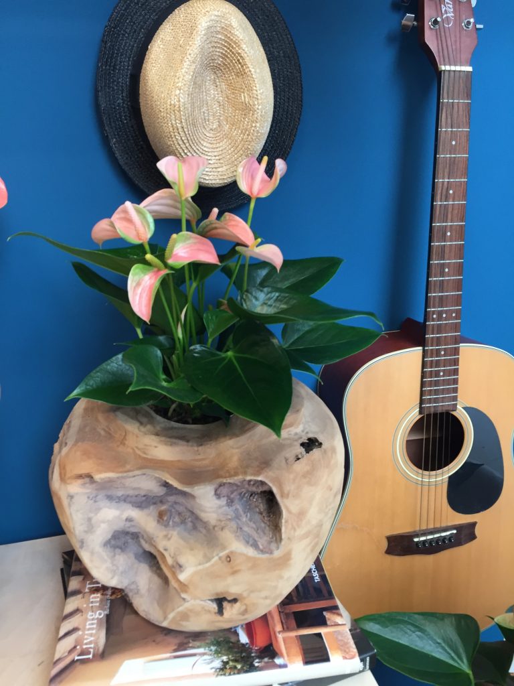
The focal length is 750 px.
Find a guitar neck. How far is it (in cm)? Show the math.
Location: (447, 244)
Opposite edges: (438, 411), (455, 72)
Span in pixels = sqrt((455 - 438)**2 + (411 - 72)**2) = 339 px
Physical span ~ 50.0 cm
Distance from the camera = focal length * physical span / span in pixels = 750 * 50.0 / 339 = 110.6 cm
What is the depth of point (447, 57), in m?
1.055
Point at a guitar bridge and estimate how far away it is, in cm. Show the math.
Location: (431, 540)
Opposite edges: (386, 548), (475, 532)
Span in pixels = sqrt((475 - 386)**2 + (548 - 532)**2) = 90 px
Physical span ~ 14.1 cm
Distance from the camera = focal length * physical span / span in pixels = 750 * 14.1 / 90 = 117.5 cm
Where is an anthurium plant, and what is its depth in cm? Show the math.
Location: (220, 329)
Opposite edges: (25, 233), (313, 373)
Span in pixels = sqrt((313 - 25)**2 + (373 - 233)**2) = 320 px
Physical span ~ 33.6 cm
Distance from the camera = focal length * physical span / span in pixels = 750 * 33.6 / 320 = 78.8 cm
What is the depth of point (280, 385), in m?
0.730
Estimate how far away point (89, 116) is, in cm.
99.6
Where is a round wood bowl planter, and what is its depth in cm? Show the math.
Location: (198, 506)
Opposite edges: (54, 502), (336, 508)
Span in pixels = sqrt((336 - 54)**2 + (508 - 502)**2) = 282 px
Physical span ~ 29.5 cm
Distance from the camera = focal length * physical span / span in pixels = 750 * 29.5 / 282 = 78.5 cm
